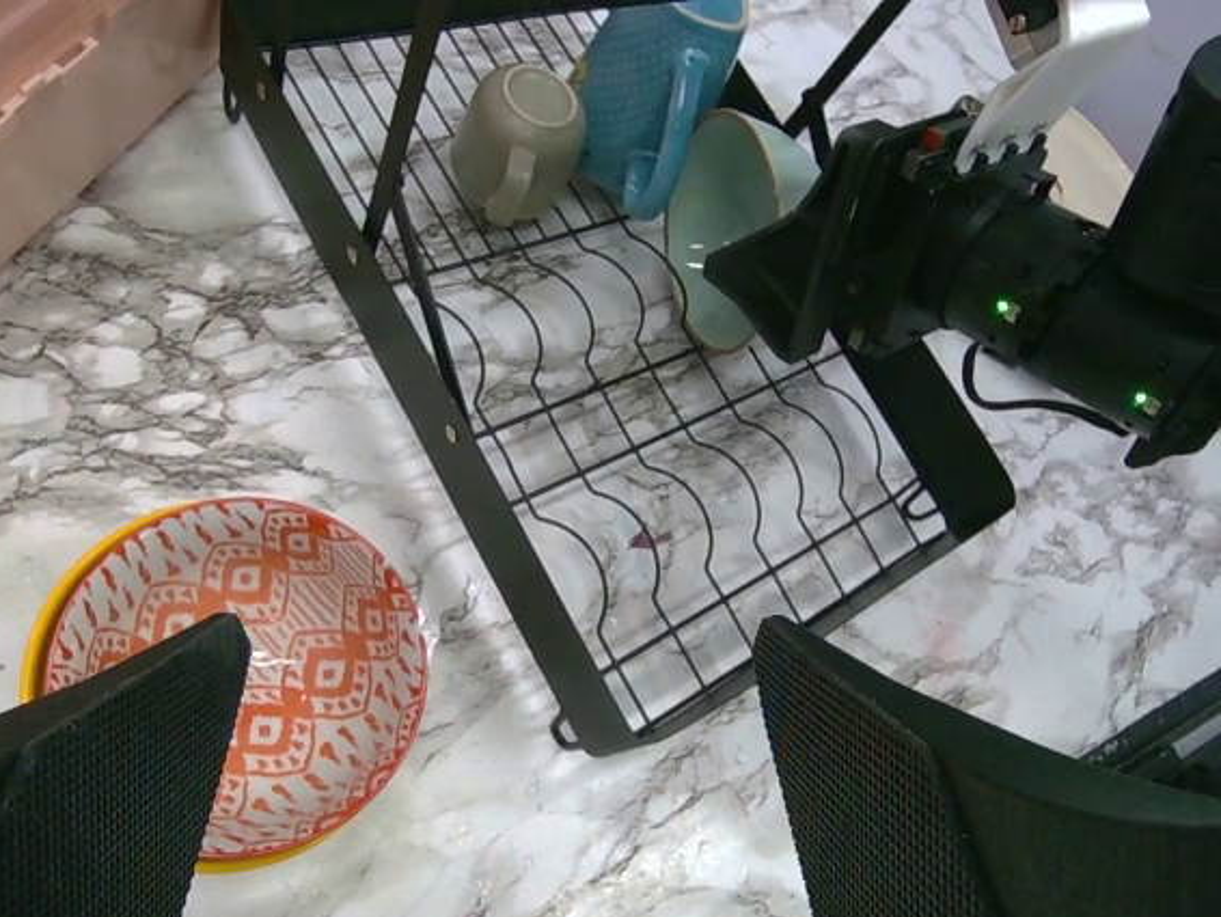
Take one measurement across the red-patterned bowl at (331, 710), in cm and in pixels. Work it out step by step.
Actual span ≈ 11.8 cm
Edges: (129, 531), (372, 800)
Span in pixels = √((372 - 129)² + (800 - 531)²) = 363 px
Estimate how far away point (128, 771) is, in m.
0.108
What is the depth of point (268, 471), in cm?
38.9
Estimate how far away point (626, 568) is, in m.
0.439
